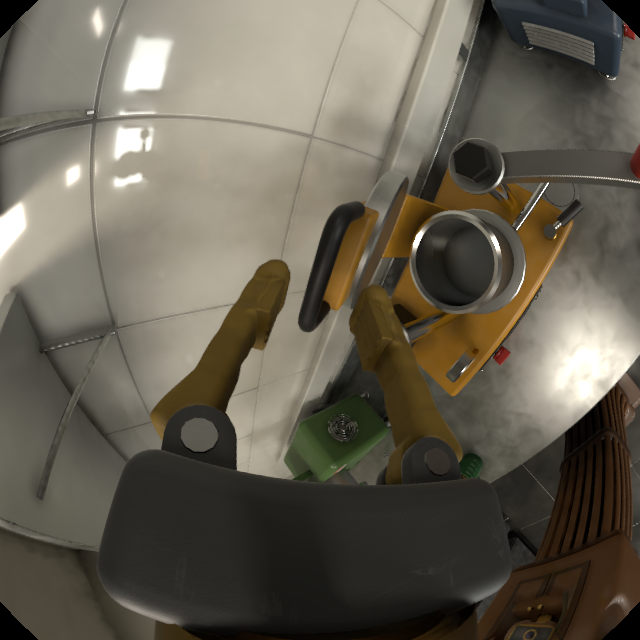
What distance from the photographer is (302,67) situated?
0.23m

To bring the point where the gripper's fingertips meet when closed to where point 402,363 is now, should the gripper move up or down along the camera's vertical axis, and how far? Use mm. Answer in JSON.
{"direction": "down", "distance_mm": 29}

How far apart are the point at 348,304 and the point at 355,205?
0.357 ft

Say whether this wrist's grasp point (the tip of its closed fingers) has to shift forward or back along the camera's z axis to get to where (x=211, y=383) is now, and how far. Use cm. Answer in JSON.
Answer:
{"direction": "back", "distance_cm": 6.9}

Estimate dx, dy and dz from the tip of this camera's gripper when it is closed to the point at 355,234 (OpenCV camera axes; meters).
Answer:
(0.023, -0.045, 0.029)

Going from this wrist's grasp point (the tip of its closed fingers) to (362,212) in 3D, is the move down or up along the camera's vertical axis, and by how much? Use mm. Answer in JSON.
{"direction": "up", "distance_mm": 54}

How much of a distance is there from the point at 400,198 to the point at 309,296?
0.14 meters

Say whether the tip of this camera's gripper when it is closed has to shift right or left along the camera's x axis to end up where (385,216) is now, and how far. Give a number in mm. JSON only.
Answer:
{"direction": "right", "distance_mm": 48}

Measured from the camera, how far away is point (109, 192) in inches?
8.16

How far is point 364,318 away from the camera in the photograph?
0.12 m

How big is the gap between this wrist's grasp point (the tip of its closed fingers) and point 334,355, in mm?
618

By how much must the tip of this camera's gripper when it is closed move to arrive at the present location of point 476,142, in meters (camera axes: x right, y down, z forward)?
(0.149, -0.157, 0.036)

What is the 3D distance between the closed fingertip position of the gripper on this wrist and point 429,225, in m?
0.24

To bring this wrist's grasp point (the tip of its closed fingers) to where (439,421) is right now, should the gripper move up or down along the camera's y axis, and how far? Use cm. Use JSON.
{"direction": "down", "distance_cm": 4.7}

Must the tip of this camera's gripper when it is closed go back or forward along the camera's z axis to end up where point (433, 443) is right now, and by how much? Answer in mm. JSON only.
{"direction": "back", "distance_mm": 70}

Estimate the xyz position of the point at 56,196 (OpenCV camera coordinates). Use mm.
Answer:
(-307, -144, 159)

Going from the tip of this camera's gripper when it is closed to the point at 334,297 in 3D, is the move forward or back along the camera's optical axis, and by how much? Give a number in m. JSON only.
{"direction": "forward", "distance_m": 0.059}

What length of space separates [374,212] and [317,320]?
87mm

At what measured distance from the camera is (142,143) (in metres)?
0.20

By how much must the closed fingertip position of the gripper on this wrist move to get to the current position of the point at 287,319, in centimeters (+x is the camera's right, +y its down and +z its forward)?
(-7.3, 1.1, 43.4)
